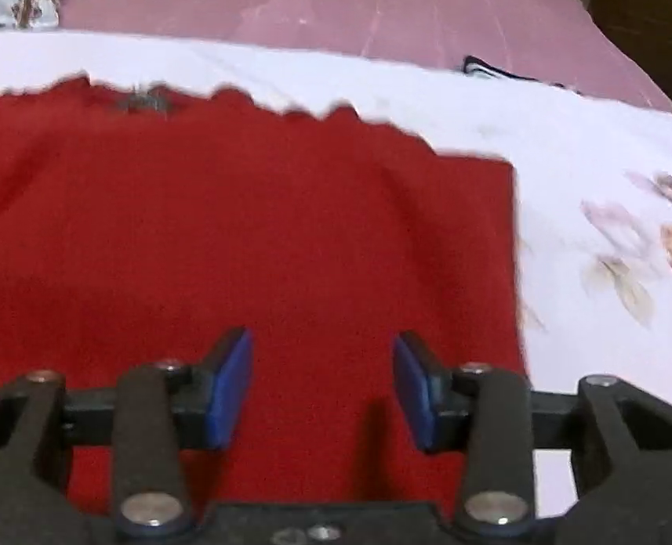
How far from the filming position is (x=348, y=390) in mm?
165

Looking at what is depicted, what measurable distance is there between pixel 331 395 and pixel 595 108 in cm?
36.1

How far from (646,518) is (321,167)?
229 mm

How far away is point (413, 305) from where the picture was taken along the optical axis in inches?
7.46

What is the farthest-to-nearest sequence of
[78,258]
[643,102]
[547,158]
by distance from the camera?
[643,102] → [547,158] → [78,258]

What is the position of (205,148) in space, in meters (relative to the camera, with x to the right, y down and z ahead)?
(-0.063, -0.060, 0.274)

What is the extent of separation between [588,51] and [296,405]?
1367 millimetres

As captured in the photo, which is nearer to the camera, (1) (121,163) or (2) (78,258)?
(2) (78,258)

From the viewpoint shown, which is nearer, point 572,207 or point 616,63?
point 572,207

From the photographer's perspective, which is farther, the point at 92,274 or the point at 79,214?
the point at 79,214

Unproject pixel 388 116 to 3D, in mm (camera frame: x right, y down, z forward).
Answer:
(34, -100, 366)

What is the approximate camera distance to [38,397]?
0.272ft

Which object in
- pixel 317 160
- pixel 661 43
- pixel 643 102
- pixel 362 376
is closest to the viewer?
pixel 362 376

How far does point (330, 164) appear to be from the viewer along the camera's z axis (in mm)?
269

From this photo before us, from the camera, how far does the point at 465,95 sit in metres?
0.403

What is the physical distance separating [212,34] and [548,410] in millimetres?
1335

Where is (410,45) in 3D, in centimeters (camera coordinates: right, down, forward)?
(15.3, -45.7, 111.1)

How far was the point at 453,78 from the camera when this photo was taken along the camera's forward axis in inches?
16.70

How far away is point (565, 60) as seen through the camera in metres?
1.161

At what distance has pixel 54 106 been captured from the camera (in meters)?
0.323

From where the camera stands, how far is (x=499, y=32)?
1.258 m

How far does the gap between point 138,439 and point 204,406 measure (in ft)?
0.065

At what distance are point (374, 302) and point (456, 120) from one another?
0.222 meters
